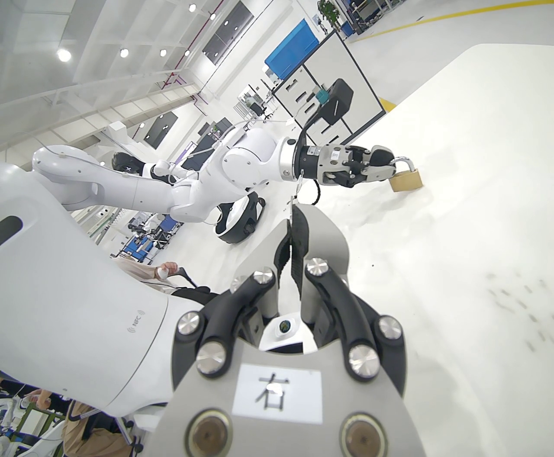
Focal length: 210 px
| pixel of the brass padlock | (405,178) |
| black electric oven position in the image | Black electric oven not visible |
